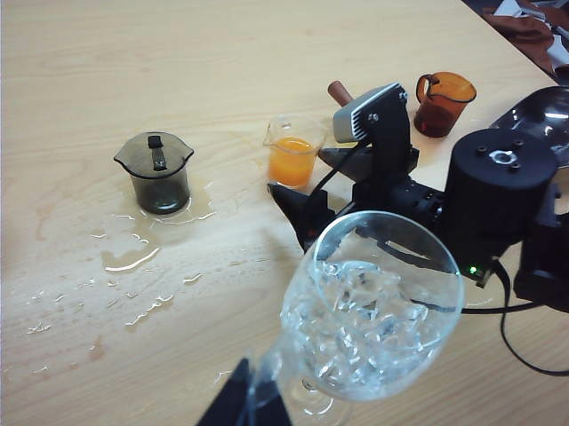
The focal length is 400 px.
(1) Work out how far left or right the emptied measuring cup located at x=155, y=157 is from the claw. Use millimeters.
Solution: I'd say 128mm to the left.
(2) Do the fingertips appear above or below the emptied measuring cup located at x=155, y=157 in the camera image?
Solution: The fingertips appear below the emptied measuring cup located at x=155, y=157 in the camera image.
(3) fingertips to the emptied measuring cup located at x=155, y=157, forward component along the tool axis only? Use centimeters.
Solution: I'd say 30.8cm.
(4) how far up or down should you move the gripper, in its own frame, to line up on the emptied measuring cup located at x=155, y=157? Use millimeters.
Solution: It's 64mm down in the gripper's frame.
